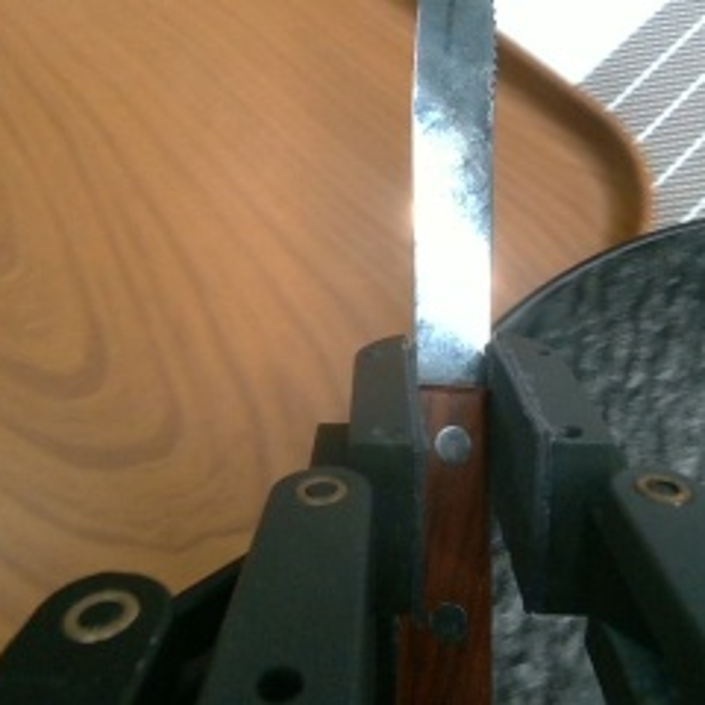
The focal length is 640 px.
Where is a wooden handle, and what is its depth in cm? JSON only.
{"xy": [442, 659], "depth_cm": 8.8}
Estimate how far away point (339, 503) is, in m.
0.07
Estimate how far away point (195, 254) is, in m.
0.17
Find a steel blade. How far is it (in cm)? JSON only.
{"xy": [456, 54], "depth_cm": 9.8}
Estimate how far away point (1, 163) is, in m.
0.19
